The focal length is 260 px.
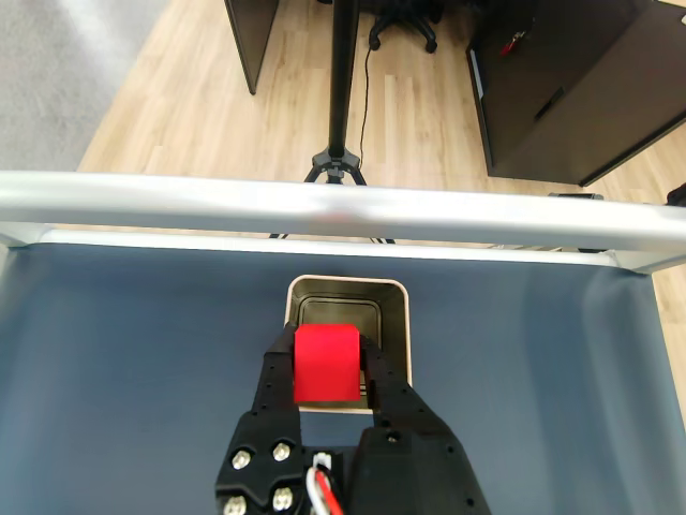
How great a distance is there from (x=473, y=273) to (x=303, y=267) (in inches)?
6.38

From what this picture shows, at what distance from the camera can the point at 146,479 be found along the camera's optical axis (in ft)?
0.679

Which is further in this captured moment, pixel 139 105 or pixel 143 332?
pixel 139 105

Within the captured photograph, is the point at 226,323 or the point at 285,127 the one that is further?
the point at 285,127

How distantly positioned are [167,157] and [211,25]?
66.2 centimetres

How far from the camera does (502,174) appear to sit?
37.68 inches

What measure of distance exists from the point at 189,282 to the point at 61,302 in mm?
112

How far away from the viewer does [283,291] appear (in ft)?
0.801

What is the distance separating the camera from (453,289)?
0.249 m

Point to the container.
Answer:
(397, 311)

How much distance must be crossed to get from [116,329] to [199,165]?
83.1cm

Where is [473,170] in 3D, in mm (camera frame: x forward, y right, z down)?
(969, 507, -320)

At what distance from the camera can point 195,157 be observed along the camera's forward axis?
92.3 centimetres

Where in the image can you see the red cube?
(326,363)

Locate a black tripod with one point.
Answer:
(341,97)

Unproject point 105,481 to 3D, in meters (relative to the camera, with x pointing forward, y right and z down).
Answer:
(0.204, -0.182, 0.177)

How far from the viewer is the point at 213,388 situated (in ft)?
0.732

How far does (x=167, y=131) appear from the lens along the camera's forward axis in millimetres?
946

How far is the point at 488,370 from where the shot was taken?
0.772 ft
